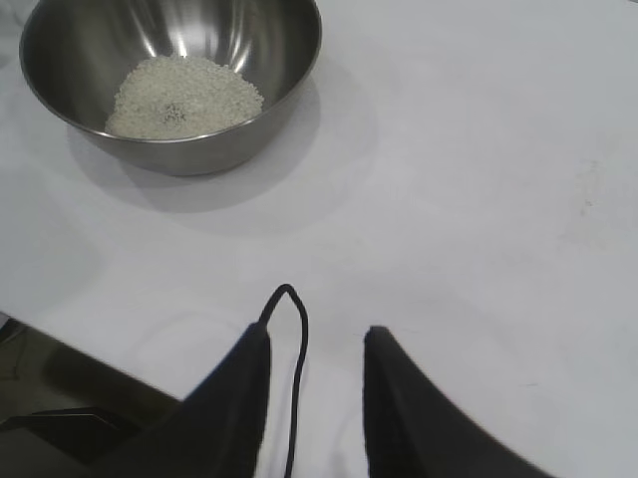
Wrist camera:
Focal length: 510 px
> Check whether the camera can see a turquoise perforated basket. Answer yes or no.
no
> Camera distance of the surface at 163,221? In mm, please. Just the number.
312
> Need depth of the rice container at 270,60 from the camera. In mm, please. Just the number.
352
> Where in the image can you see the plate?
plate not found
